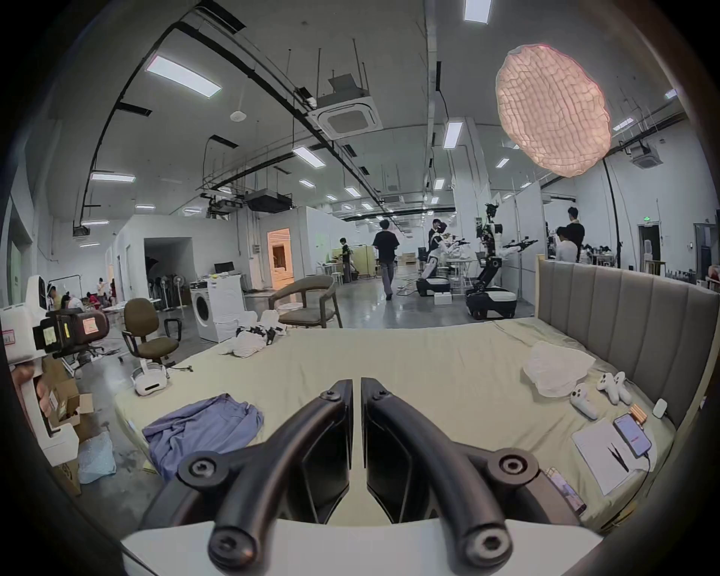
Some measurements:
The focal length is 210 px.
Next, the distance between the crumpled blue short-sleeved shirt at (202, 424) and the wide olive-green bed sheet at (429, 359).

approximately 0.86 m

Which is the more distant of the crumpled blue short-sleeved shirt at (202, 424) and the wide olive-green bed sheet at (429, 359)?

the wide olive-green bed sheet

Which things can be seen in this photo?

In view are a bed with a pale green sheet, a crumpled bluish cloth, a phone, white controllers, chairs, cardboard boxes, ceiling lights and several people.

Compute the depth of the point at (286, 125) in camera coordinates.

approximately 4.87 m

Out of the point at (395, 358) and the point at (405, 242), which one is the farther away?

the point at (405, 242)

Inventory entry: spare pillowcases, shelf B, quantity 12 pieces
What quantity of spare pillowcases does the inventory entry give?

The entry gives 12 pieces.

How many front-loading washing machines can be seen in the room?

There is one washing machine.

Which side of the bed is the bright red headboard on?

The right, but it's grey, not red.

